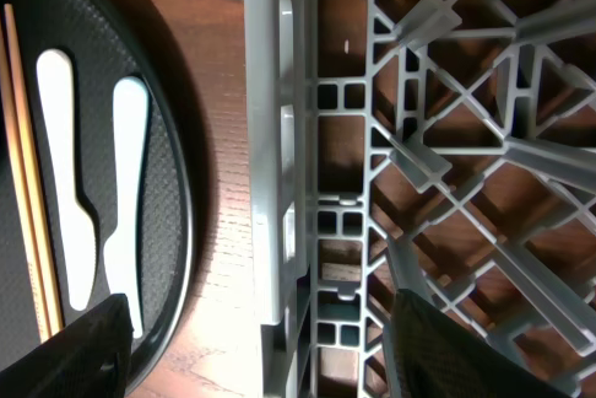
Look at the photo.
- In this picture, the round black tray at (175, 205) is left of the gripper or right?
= left
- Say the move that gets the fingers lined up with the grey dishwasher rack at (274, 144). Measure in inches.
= right: 0.2; up: 1.1
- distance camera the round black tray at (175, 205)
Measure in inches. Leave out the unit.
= 9.6
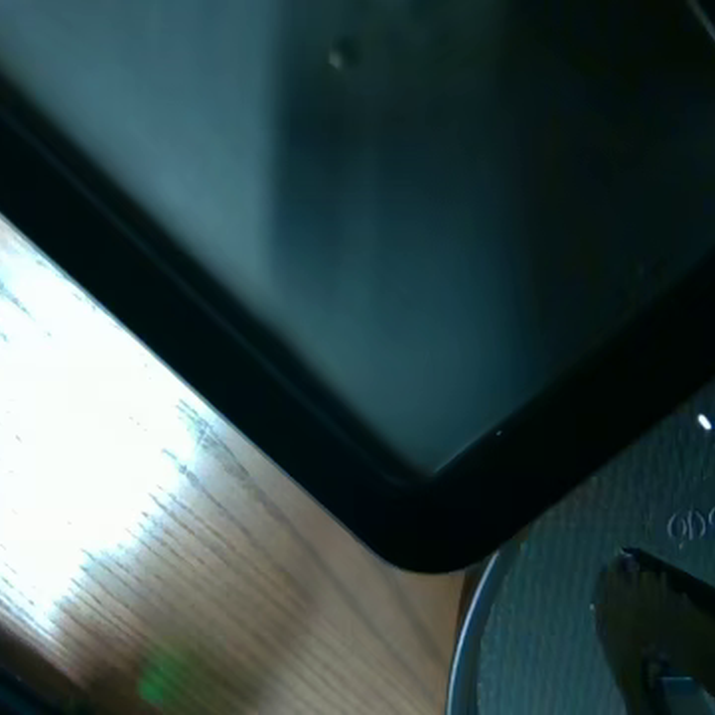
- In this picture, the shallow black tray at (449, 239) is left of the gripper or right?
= right
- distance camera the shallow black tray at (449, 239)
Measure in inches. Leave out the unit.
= 8.1
